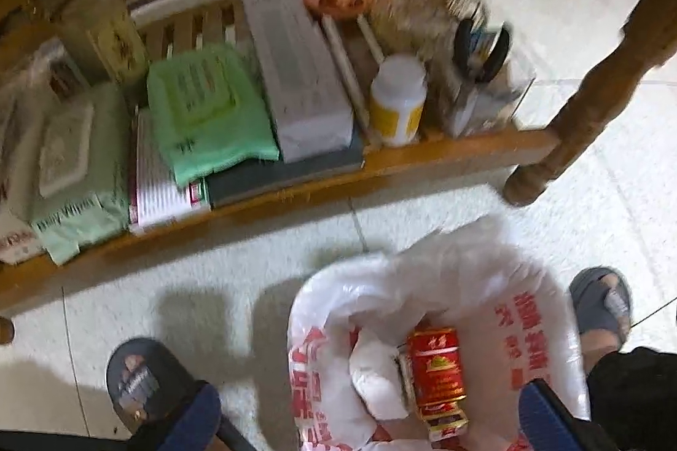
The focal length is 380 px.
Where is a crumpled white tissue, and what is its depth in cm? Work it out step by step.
Position in the image: (373, 380)
Opposite edges: (368, 330), (385, 421)
Apparent size = sqrt((385 - 368)^2 + (421 - 330)^2) = 93 px
Physical size ≈ 10.7 cm
Depth = focal length * physical size / apparent size = 380 * 10.7 / 93 = 43.7 cm
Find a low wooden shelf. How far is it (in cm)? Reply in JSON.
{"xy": [249, 207], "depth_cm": 34.3}
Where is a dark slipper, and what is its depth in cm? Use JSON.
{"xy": [150, 392], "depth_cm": 38.4}
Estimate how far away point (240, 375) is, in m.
0.468
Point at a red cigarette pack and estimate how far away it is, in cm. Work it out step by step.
Position in the image: (436, 370)
Opposite edges: (410, 387), (463, 380)
Apparent size = sqrt((463 - 410)^2 + (387 - 380)^2) = 53 px
Physical size ≈ 6.3 cm
Depth = focal length * physical size / apparent size = 380 * 6.3 / 53 = 45.2 cm
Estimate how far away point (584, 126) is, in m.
0.342
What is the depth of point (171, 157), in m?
0.278
